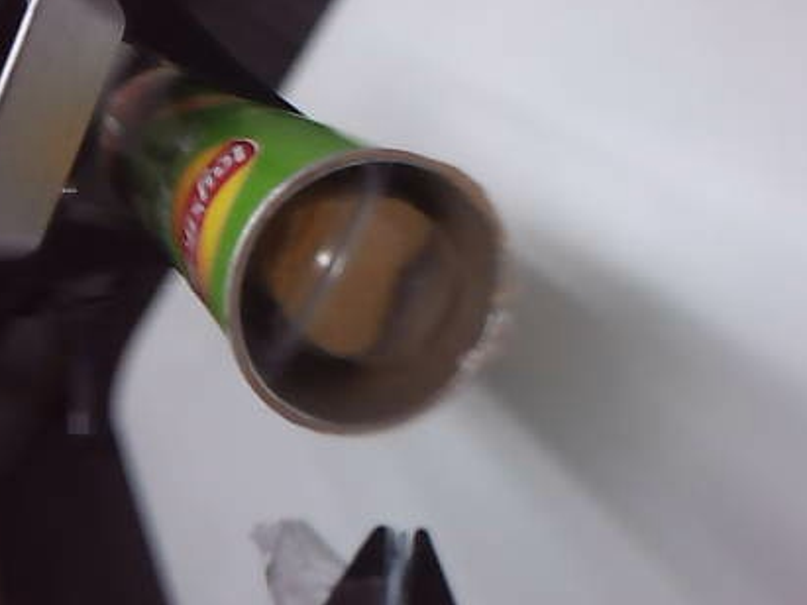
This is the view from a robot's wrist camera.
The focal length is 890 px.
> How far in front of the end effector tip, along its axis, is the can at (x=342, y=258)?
4.8 in
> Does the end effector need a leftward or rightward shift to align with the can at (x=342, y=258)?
left
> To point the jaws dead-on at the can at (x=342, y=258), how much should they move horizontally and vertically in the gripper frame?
1.1 in left, 2.0 in down
